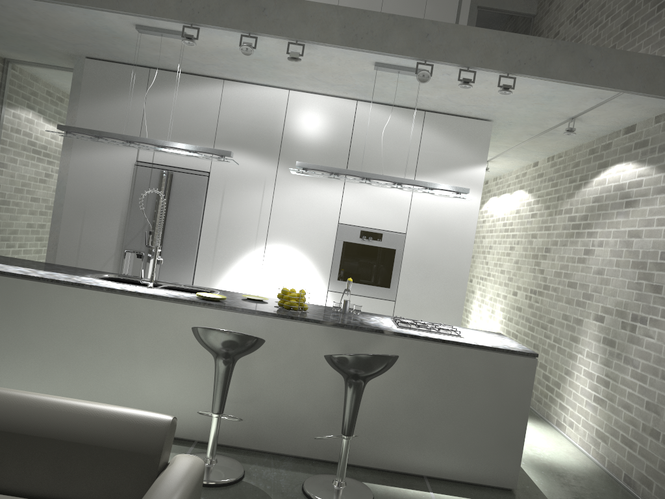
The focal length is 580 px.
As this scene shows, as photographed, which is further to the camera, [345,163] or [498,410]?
[345,163]

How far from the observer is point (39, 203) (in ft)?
21.4

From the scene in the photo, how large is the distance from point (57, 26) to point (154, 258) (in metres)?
2.35

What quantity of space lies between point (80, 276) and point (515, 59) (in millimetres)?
3671

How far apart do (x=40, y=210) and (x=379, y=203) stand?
3840 mm

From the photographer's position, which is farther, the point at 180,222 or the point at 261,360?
the point at 180,222

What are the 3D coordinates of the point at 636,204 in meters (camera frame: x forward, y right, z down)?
(4.95, 2.61, -0.39)

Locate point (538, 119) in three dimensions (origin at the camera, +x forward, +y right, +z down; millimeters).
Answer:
(5567, 1987, -1259)

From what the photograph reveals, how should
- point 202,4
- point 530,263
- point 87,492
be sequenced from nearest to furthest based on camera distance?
1. point 87,492
2. point 202,4
3. point 530,263

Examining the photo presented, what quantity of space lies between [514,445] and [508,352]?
650 millimetres

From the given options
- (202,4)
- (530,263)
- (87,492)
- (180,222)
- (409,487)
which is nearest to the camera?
(87,492)

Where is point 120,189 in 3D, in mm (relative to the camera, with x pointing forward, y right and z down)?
(5870, -2161, -612)

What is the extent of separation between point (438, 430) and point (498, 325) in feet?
14.9

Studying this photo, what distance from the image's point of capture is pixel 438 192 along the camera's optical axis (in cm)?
453

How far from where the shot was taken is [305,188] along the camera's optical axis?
231 inches

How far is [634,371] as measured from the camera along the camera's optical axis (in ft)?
15.0

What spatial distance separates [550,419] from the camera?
601 cm

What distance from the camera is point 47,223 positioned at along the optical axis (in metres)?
6.52

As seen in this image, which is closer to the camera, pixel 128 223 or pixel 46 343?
pixel 46 343

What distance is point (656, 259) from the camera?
4.52 metres

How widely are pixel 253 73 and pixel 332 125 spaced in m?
0.93

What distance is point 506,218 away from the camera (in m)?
8.62

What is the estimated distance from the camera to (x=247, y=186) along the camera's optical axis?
5.87 m
